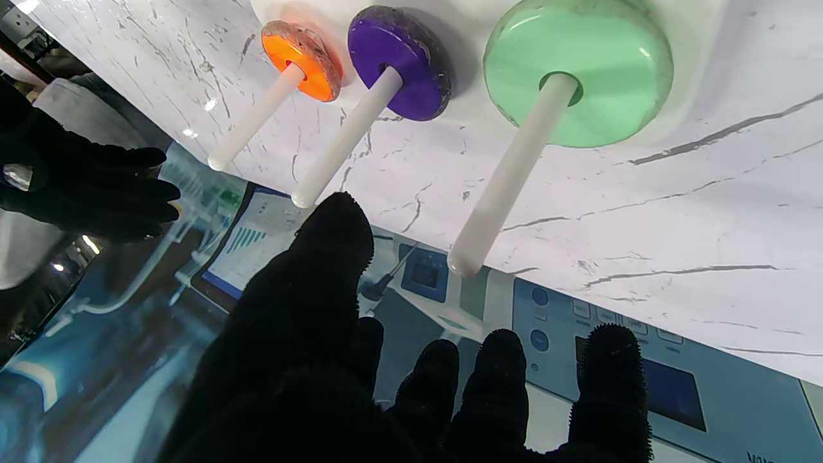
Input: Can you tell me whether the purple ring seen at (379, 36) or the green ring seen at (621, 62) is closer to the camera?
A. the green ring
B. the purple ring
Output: A
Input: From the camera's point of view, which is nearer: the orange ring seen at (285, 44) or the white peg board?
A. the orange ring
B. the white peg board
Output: B
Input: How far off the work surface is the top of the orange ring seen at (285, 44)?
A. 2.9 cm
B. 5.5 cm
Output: A
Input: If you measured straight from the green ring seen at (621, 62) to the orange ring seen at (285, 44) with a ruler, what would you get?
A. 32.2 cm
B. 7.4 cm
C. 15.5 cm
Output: C
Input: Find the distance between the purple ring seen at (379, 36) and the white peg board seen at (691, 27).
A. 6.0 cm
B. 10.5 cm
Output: B
